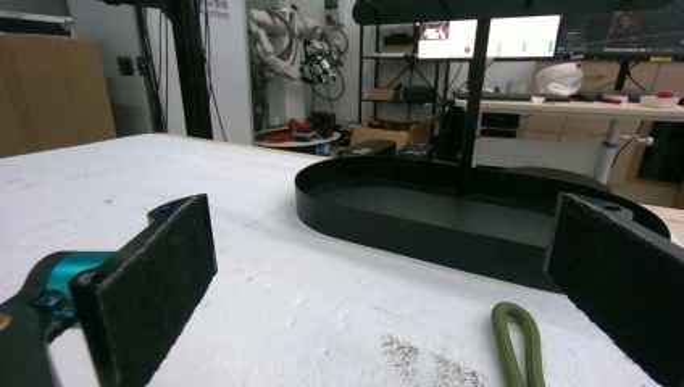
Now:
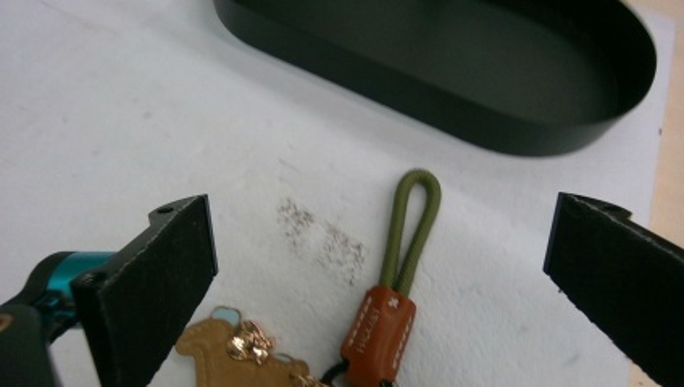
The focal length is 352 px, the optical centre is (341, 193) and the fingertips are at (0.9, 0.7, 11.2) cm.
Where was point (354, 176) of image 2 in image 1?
[445, 316]
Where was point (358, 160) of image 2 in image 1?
[444, 304]
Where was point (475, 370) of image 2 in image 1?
out of view
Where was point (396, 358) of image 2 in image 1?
out of view
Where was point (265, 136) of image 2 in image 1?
[355, 290]
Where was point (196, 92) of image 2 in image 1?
[290, 264]
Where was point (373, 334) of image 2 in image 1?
out of view
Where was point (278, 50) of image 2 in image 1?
[350, 233]
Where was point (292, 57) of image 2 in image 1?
[366, 237]
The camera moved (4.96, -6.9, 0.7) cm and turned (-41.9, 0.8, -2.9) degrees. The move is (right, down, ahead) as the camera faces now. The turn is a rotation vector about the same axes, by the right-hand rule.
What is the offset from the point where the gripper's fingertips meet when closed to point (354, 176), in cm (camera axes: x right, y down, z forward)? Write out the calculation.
Match in image 1: (445, 316)
Lens distortion: small
Corrected for the turn = (445, 316) rotated by (41.9, -0.8, 2.9) degrees = (442, 52)
Disparity in y = 52 - 176 = -124 px
Pixels from centre = 52 - 193 = -141 px
Depth = (focal length · move down - pixels from centre · move ahead) / disparity = (352 · (-6.9) - (-141) · 0.7) / (-124) = (-2428.8 - (-98.7)) / (-124) = -2330.1 / (-124) = 18.8 cm
Right of the camera = (x - centre x) · depth / focal length = (354 - 341) · 18.8 / 352 = 0.7 cm
Down from the camera = (y - centre y) · depth / focal length = (176 - 193) · 18.8 / 352 = -0.9 cm
From the fingertips = (right, down, depth) - fingertips = (0.7, -0.9, 18.8) - (0.9, 0.7, 11.2) = (-0.2, -1.6, 7.6) cm
If I closed now, would that point be between the fingertips? no
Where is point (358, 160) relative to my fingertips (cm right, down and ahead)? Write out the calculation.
Match in image 1: (444, 304)
Lens distortion: small
Corrected for the turn = (444, 304) rotated by (41.9, -0.8, 2.9) degrees = (444, 39)
Disparity in y = 39 - 160 = -121 px
Pixels from centre = 39 - 193 = -154 px
Depth = (focal length · move down - pixels from centre · move ahead) / disparity = (352 · (-6.9) - (-154) · 0.7) / (-121) = (-2428.8 - (-107.8)) / (-121) = -2321 / (-121) = 19.2 cm
Right of the camera = (x - centre x) · depth / focal length = (358 - 341) · 19.2 / 352 = 0.9 cm
Down from the camera = (y - centre y) · depth / focal length = (160 - 193) · 19.2 / 352 = -1.8 cm
From the fingertips = (right, down, depth) - fingertips = (0.9, -1.8, 19.2) - (0.9, 0.7, 11.2) = (0.0, -2.5, 8.0) cm
If I closed now, would that point be between the fingertips? no
